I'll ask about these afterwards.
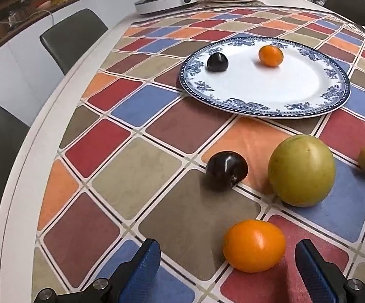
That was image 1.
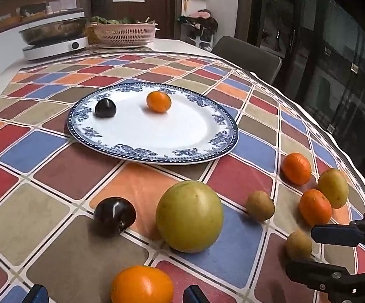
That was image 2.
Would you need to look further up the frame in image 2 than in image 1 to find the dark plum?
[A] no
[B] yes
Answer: A
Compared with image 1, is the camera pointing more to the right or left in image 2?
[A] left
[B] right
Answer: B
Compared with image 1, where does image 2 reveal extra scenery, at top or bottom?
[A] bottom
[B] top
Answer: B
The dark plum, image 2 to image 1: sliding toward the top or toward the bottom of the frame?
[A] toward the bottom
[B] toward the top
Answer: B
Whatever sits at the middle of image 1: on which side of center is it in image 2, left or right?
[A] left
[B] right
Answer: A
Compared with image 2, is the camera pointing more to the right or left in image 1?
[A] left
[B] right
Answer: A
